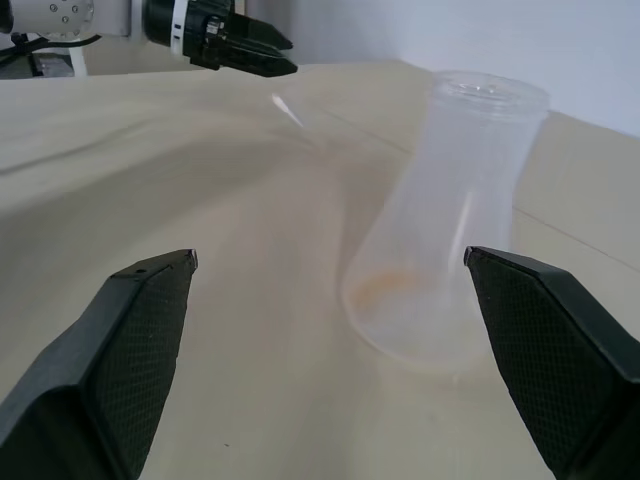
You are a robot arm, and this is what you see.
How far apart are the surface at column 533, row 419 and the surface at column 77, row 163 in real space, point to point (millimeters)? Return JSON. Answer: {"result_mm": 412}
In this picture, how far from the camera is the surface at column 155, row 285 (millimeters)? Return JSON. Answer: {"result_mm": 76}
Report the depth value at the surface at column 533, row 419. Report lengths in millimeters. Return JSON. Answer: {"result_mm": 73}
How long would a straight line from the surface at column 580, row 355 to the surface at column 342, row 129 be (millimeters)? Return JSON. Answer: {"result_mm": 453}
